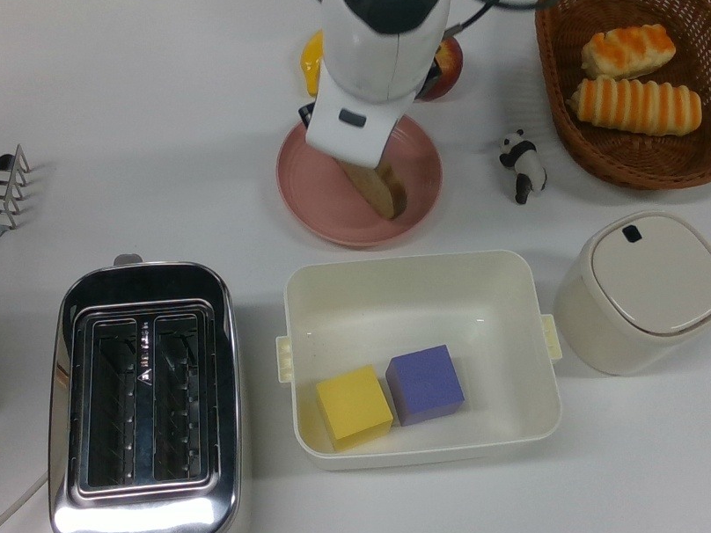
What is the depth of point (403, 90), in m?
0.60
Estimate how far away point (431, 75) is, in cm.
73.8
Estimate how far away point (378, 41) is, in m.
0.50
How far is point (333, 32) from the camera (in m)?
0.52
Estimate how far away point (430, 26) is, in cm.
50.0
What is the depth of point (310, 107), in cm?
73.6
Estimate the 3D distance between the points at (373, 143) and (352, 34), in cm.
13.4
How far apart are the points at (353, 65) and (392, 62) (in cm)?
3.2
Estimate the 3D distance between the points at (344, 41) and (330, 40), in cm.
2.7
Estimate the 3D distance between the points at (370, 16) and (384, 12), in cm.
0.9
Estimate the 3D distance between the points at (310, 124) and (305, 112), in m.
0.11
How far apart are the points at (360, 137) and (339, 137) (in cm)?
1.7
